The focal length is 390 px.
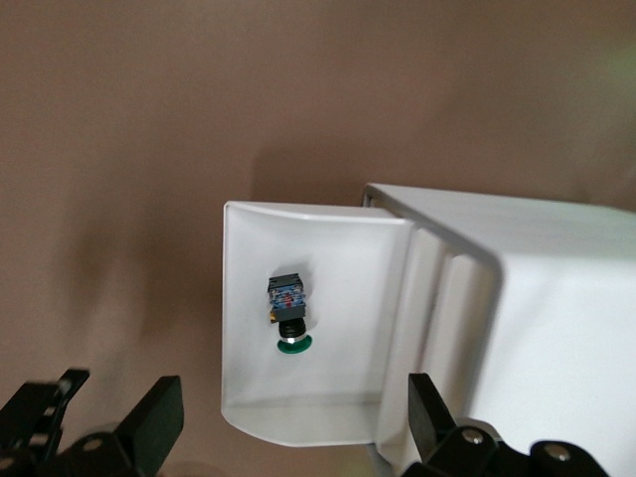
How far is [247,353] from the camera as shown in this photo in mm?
427

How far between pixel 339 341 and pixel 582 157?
0.416 metres

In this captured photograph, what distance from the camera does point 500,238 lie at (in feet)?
0.840

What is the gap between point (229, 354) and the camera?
0.422 meters

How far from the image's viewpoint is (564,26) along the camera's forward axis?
46.0cm

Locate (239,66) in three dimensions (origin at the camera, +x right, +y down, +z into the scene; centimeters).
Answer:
(-8.6, -18.6, 41.0)

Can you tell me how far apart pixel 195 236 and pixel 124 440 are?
1.196ft

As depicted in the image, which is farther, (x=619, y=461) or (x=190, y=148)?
(x=190, y=148)

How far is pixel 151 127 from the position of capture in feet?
1.356

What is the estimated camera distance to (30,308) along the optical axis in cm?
45.0

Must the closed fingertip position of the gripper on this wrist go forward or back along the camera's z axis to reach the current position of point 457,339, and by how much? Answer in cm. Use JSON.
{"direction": "forward", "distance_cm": 10.1}

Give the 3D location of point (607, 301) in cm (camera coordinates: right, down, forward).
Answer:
(17.0, 3.6, 22.6)

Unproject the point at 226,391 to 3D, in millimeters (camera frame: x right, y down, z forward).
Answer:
(-106, 170, 430)

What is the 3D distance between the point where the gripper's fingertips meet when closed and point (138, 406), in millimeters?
63

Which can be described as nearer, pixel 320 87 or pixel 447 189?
pixel 320 87

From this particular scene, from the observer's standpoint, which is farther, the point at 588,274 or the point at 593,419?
the point at 593,419

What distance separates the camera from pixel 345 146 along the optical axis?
0.457 m

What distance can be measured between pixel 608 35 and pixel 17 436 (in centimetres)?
72.8

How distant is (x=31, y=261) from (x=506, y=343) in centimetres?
48.8

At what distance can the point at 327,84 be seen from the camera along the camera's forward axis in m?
0.432

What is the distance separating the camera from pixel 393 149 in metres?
0.469

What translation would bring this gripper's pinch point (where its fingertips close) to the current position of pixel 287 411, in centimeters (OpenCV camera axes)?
(-2.7, 14.0, 28.0)

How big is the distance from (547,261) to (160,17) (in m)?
0.409

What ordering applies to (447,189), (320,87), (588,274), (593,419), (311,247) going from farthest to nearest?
(447,189)
(320,87)
(311,247)
(593,419)
(588,274)

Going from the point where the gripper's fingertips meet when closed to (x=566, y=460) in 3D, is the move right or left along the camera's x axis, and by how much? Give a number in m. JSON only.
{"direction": "right", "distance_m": 0.070}

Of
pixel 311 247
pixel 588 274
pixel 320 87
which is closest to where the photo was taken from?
pixel 588 274

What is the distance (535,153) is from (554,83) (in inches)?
3.42
